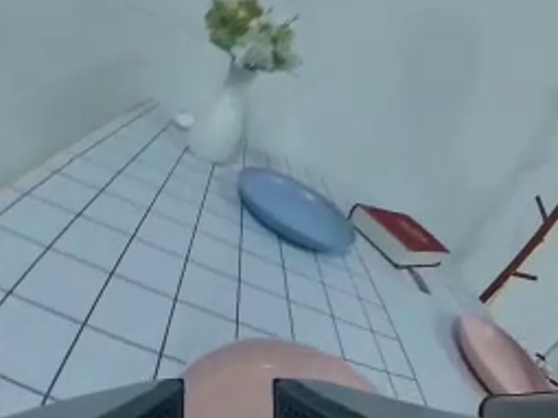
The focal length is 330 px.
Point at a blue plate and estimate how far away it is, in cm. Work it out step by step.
Position in the image: (279, 202)
Endpoints: (239, 181), (351, 243)
Apparent size = √((351 − 239)² + (243 − 181)²) = 128 px
Actual size ≈ 23.8 cm
Distance from the camera = focal length × actual size / apparent size = 330 × 23.8 / 128 = 61.4 cm
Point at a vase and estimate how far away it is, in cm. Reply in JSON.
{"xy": [215, 134], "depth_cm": 61.8}
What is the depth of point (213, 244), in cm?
42.3
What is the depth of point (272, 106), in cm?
90.1
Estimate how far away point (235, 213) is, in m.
0.52
